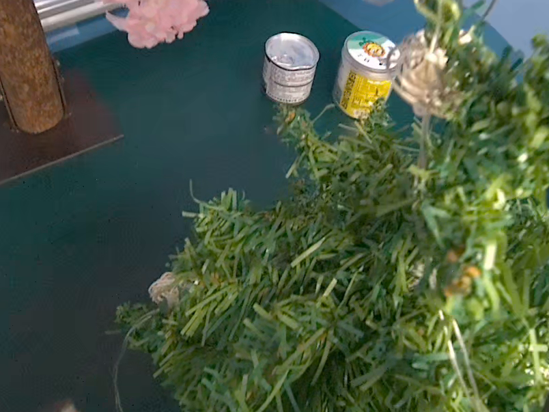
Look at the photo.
Does the silver can at pixel x=290, y=51 surpass 40 mm in width? Write 1 for yes and 0 for no.
Answer: 1
I want to know how far the silver can at pixel x=290, y=51 is from the camera. I need it in millimeters.
Answer: The camera is 620 mm from the silver can at pixel x=290, y=51.
